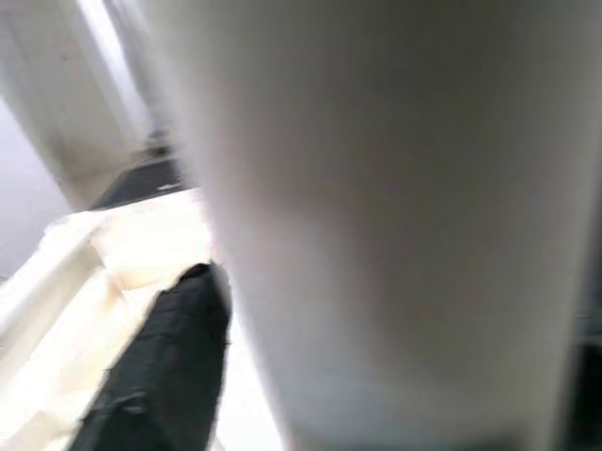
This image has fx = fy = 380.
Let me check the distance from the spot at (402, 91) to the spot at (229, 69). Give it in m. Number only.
0.02
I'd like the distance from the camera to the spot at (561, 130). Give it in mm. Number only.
48
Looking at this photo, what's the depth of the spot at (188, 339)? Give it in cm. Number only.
7
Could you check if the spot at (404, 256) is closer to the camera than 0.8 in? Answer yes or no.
no
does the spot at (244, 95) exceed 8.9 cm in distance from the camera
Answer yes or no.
no
